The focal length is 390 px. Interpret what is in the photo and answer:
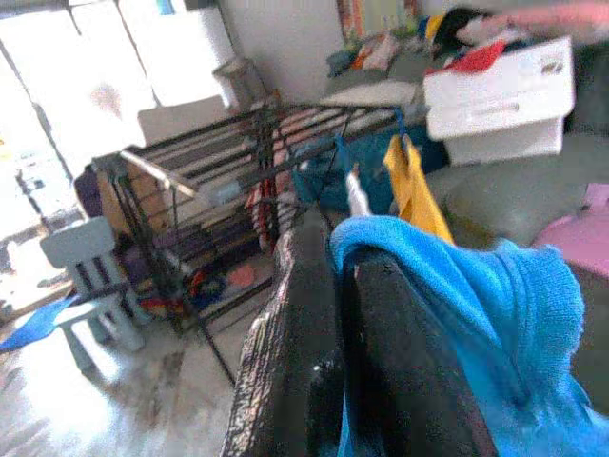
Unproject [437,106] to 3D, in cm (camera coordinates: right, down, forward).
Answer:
(34.7, -32.8, 103.9)

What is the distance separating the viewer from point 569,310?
0.09 meters

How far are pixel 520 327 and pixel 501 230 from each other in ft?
2.91

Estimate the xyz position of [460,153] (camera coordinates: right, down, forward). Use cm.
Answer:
(44.7, -21.9, 113.8)

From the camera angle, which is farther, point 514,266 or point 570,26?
point 570,26

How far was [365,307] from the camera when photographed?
6.8cm

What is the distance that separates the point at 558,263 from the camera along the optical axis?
0.314ft

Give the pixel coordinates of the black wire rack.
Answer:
[228,176]

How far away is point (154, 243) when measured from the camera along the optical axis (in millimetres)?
1229

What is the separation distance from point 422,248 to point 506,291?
2.5cm

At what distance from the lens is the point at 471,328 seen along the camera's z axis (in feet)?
0.30

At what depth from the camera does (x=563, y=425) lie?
0.10 m

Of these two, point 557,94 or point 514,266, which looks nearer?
point 514,266

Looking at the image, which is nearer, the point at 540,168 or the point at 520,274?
the point at 520,274

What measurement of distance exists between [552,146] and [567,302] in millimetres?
1111

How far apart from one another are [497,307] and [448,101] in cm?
104.6

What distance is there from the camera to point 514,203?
2.971 feet

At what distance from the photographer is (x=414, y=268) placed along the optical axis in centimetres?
8.7
